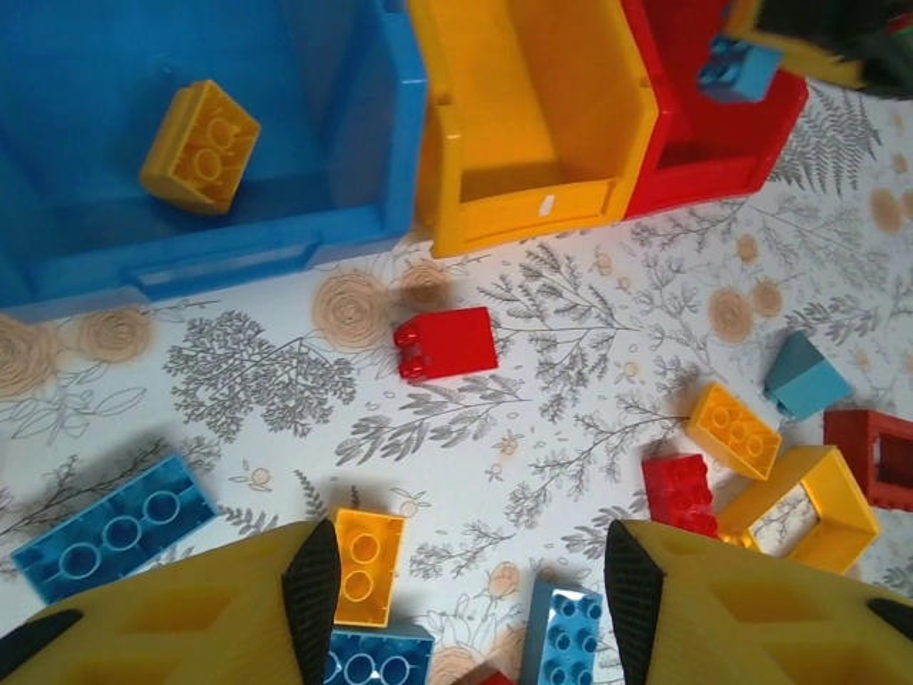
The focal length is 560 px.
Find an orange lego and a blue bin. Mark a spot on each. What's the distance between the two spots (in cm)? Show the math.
Orange lego: pixel (201, 150), depth ≈ 23.7 cm
Blue bin: pixel (328, 72), depth ≈ 24.7 cm
Difference in the image plane ≈ 6.5 cm
Depth difference = 24.7 - 23.7 = 1.0 cm
Total distance = √(difference in the image plane² + depth difference²) = √(6.5² + 1.0²) = 6.6 cm
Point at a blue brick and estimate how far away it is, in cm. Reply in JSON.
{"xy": [96, 548], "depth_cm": 21.1}
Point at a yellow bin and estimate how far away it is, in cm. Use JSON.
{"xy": [544, 110], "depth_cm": 34.2}
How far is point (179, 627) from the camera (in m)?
0.069
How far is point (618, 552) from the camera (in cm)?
8.7
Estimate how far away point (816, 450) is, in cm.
36.4
